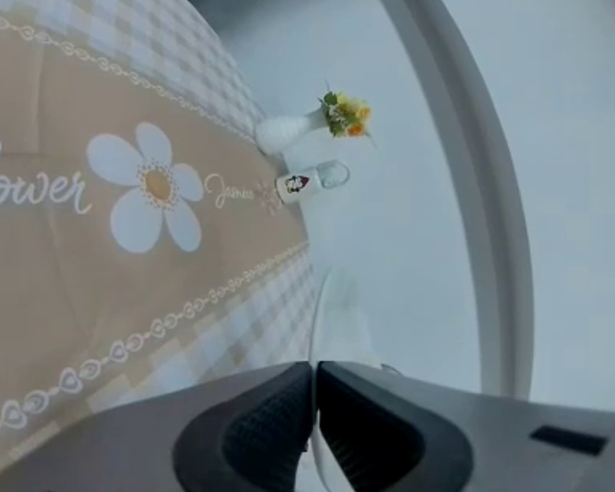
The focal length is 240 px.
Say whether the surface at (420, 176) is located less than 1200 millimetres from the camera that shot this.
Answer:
Yep.
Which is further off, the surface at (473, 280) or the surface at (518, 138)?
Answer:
The surface at (473, 280) is further away.
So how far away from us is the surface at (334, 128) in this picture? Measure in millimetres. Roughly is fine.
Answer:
The camera is 591 millimetres from the surface at (334, 128).
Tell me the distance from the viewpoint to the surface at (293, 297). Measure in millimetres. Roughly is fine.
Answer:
It's about 601 millimetres away.
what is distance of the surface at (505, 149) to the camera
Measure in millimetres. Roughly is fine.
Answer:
The camera is 601 millimetres from the surface at (505, 149).
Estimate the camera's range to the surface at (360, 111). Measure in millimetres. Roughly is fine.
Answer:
Maybe 517 millimetres.
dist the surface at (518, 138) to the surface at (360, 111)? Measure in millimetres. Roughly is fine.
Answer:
They're about 544 millimetres apart.
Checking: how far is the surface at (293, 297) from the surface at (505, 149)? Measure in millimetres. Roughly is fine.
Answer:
794 millimetres or so.
